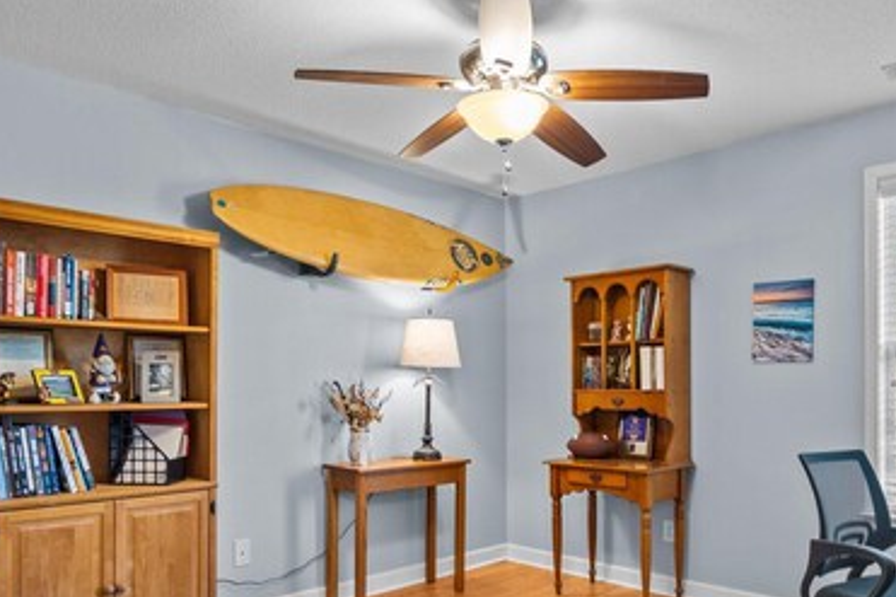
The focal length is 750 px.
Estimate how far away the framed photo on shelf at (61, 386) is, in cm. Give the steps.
Edges: (35, 387), (81, 387)
True size ≈ 18.1 cm
Size in pixels = 81 - 35 = 46 px
Depth = focal length * true size / size in pixels = 750 * 18.1 / 46 = 295.1 cm
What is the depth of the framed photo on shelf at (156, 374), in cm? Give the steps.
Edges: (156, 337), (156, 403)
True size ≈ 28.8 cm
Size in pixels = 403 - 337 = 66 px
Depth = focal length * true size / size in pixels = 750 * 28.8 / 66 = 327.3 cm
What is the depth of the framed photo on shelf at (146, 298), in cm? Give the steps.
Edges: (104, 295), (186, 295)
True size ≈ 34.9 cm
Size in pixels = 186 - 104 = 82 px
Depth = focal length * true size / size in pixels = 750 * 34.9 / 82 = 319.2 cm
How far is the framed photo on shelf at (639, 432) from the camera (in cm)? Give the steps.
Edges: (636, 411), (636, 458)
True size ≈ 26.1 cm
Size in pixels = 458 - 411 = 47 px
Depth = focal length * true size / size in pixels = 750 * 26.1 / 47 = 416.5 cm
